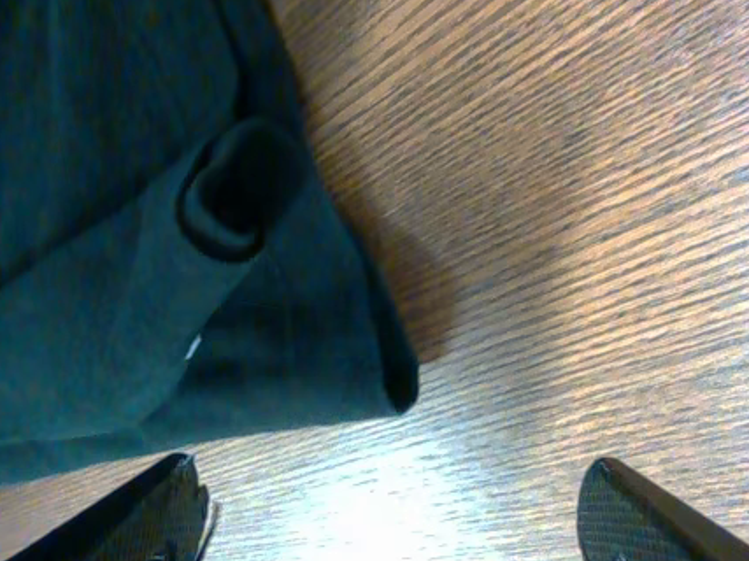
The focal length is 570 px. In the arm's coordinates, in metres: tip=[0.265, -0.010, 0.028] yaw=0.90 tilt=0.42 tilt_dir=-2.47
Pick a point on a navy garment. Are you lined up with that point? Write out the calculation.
Navy garment: at (85, 286)
Going straight down, the gripper lands at: (459, 379)
Offset right in the picture ~ -0.106 m
Offset up in the picture ~ 0.009 m
Picture right, in the arm's axes = (cos(yaw), sin(yaw)) = (cos(0.90), sin(0.90)) = (0.622, 0.783)
Picture up, in the arm's axes = (-sin(yaw), cos(yaw)) = (-0.783, 0.622)
Move = offset right * picture right + offset up * picture up = -0.106 * (0.622, 0.783) + 0.009 * (-0.783, 0.622) = (-0.073, -0.077) m
Target = tip + move = (0.265, -0.010) + (-0.073, -0.077) = (0.192, -0.087) m
Length of the move = sqrt((-0.073)**2 + (-0.077)**2) = 0.106 m
Lined up (within 0.02 m)? 0.106 >= 0.02, so no
